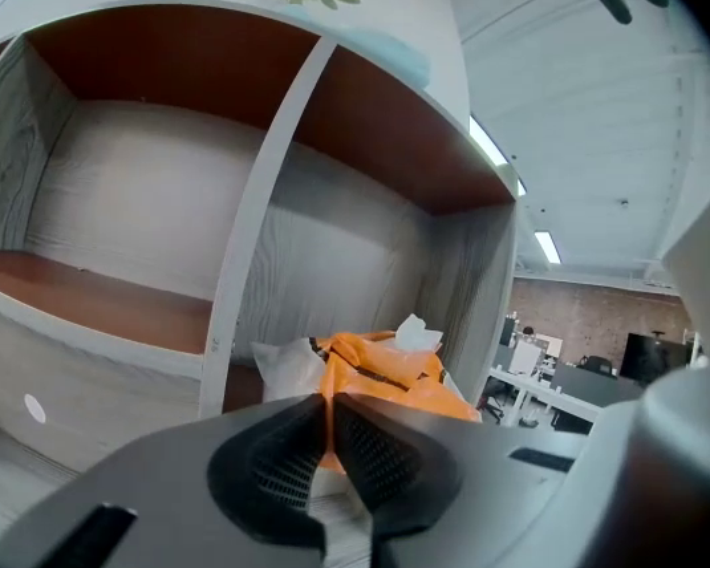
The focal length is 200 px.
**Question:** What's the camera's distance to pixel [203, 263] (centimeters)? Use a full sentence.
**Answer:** The camera is separated from pixel [203, 263] by 17.0 cm.

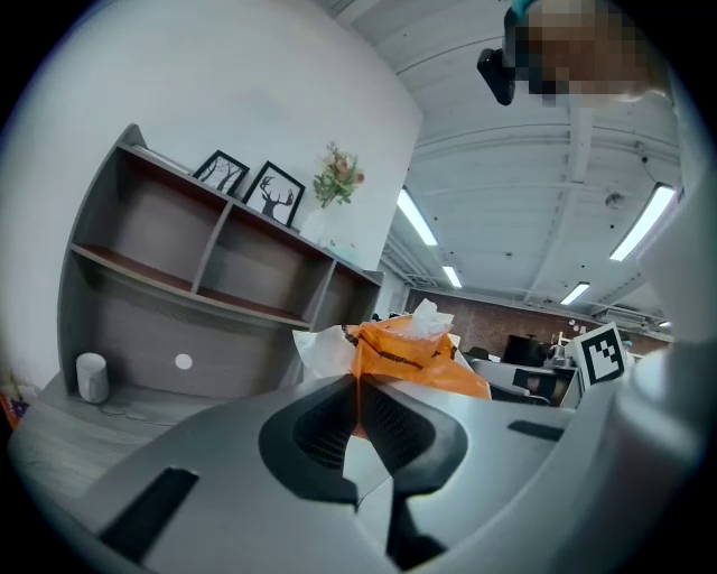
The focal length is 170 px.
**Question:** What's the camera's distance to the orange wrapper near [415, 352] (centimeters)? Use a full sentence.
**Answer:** The camera is separated from the orange wrapper near [415, 352] by 11.8 cm.

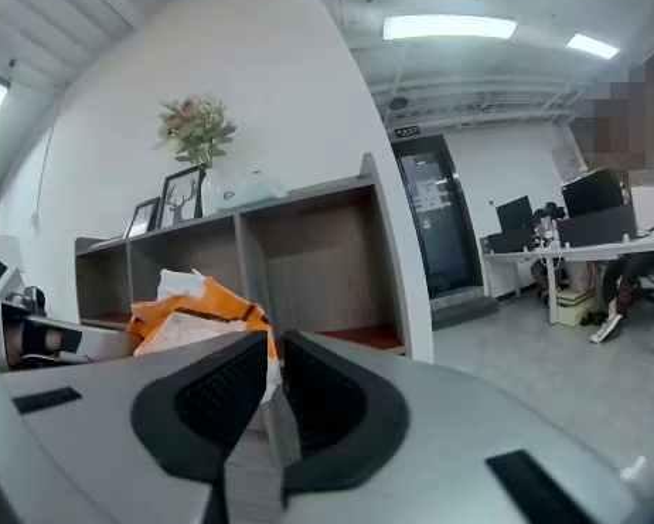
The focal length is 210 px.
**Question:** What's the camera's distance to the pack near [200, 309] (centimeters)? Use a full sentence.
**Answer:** The camera is separated from the pack near [200, 309] by 13.5 cm.

